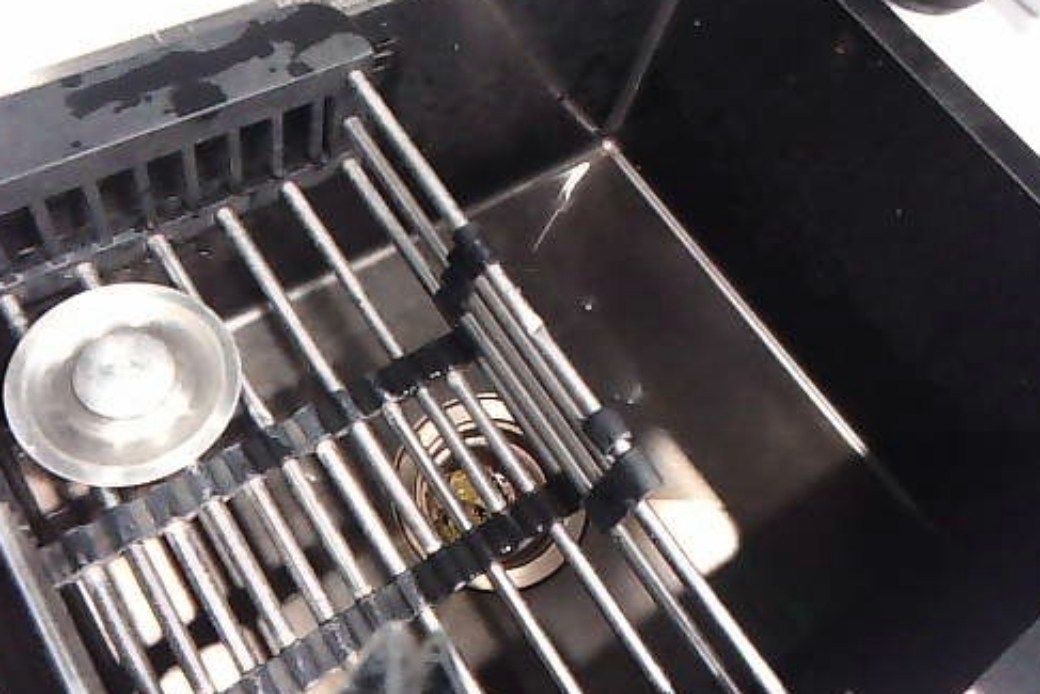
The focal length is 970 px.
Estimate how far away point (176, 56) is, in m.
0.391
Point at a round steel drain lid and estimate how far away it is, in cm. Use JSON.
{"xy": [127, 374], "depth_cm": 37.8}
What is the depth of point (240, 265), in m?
0.508
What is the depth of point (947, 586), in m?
0.460
